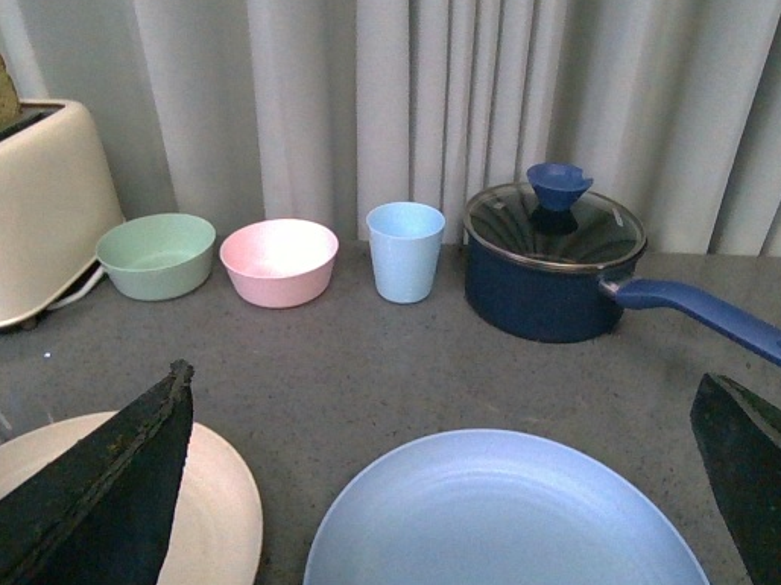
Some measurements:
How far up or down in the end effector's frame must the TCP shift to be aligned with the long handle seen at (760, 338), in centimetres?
down by 18.7
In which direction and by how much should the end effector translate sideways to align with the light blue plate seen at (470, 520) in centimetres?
right by 4.4
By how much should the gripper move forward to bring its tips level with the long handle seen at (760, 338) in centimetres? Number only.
25.4
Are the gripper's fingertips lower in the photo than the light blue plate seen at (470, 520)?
no
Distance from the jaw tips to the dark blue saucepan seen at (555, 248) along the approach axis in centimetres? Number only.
38.1
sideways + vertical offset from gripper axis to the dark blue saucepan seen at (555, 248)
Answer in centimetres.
right by 13.5 and down by 18.7
